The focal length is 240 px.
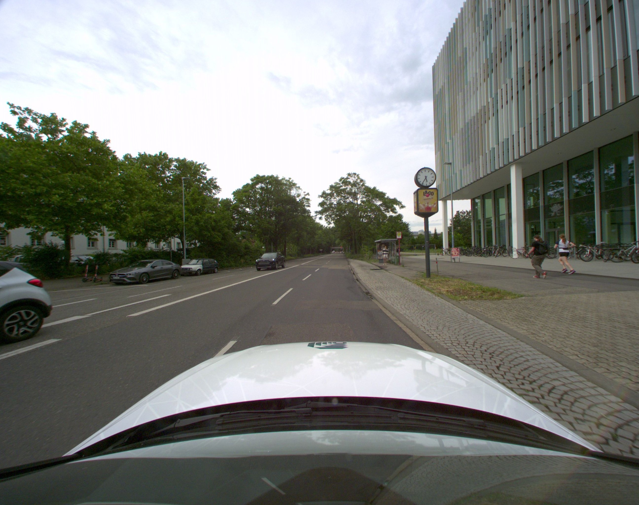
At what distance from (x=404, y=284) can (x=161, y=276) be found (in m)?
15.5

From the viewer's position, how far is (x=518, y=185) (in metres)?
20.1

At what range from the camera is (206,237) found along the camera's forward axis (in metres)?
24.5

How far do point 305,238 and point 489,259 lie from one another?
60525 mm

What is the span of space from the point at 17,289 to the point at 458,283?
12170mm

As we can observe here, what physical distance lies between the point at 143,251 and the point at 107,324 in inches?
914

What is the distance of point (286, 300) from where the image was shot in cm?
761

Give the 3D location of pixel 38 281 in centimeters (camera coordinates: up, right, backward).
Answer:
(-59, -562, -472)

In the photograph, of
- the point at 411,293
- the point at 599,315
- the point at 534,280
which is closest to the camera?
the point at 599,315

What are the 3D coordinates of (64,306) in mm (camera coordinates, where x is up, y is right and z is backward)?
(-1174, -5575, -5147)

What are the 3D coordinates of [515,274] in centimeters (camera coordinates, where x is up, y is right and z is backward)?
(-107, 885, -1107)

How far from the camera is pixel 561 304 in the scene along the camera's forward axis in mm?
5562

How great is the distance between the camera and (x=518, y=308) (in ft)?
17.9

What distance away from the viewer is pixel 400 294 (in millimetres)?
8319

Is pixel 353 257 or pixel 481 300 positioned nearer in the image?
pixel 481 300

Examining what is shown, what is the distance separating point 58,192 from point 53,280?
14100 millimetres

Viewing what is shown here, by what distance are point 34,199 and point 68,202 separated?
57.9 inches

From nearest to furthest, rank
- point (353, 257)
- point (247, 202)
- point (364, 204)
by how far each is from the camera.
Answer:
point (247, 202) < point (364, 204) < point (353, 257)

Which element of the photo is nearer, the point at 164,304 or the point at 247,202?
the point at 164,304

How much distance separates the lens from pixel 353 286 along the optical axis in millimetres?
10854

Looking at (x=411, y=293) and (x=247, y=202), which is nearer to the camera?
(x=411, y=293)

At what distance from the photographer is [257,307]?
669 cm

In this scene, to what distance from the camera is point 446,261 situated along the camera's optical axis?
71.2 feet
